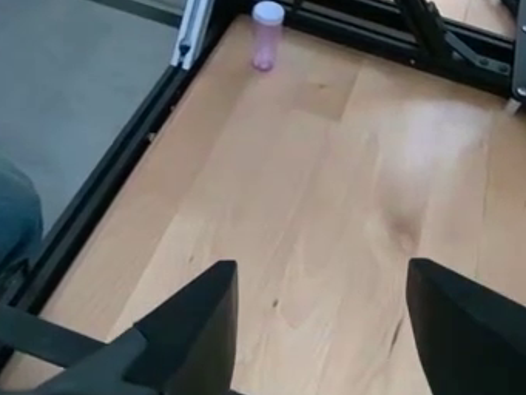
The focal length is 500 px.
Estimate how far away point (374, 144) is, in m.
0.460
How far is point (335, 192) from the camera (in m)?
0.424
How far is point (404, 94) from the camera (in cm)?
50.1
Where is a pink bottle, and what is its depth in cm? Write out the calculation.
Location: (270, 13)
Opposite edges: (268, 2), (268, 70)
Size in pixels = 70 − 2 = 68 px
True size ≈ 6.5 cm
Distance from the camera = focal length × true size / size in pixels = 500 × 6.5 / 68 = 47.8 cm
